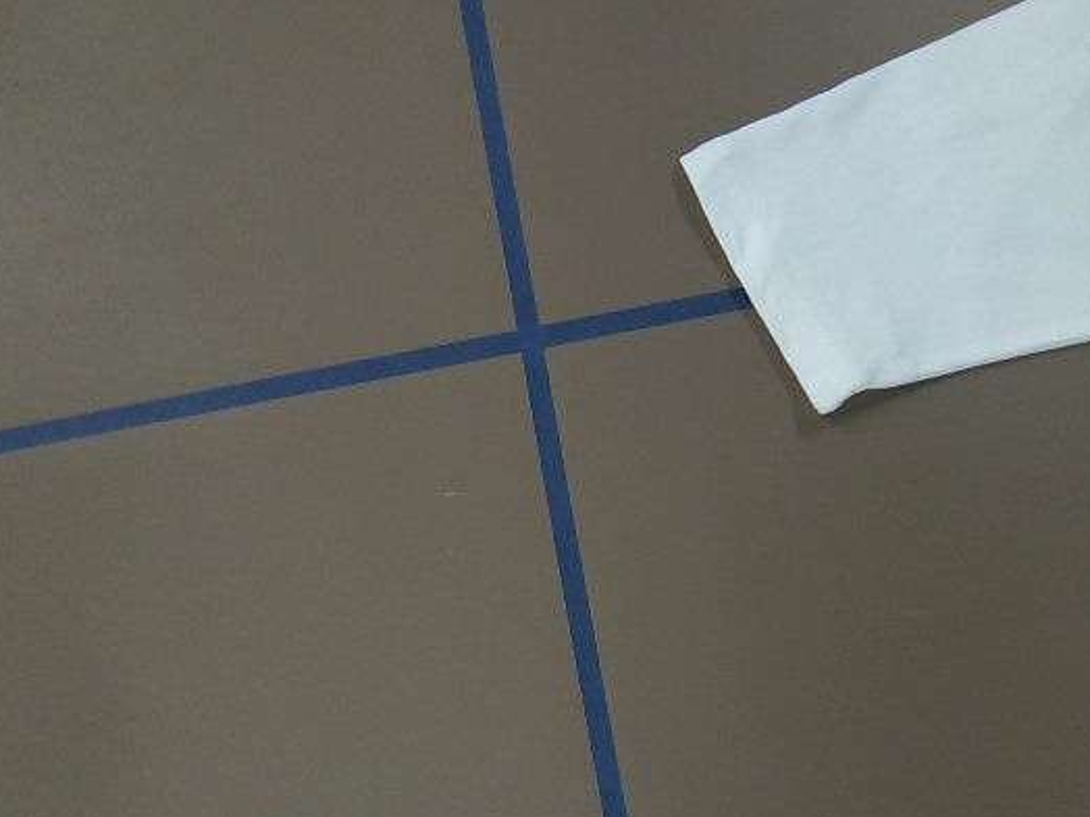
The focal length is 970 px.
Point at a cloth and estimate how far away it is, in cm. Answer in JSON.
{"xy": [1088, 167], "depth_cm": 41.8}
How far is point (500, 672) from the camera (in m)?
0.411
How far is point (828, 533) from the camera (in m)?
0.411
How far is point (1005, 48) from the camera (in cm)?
42.3
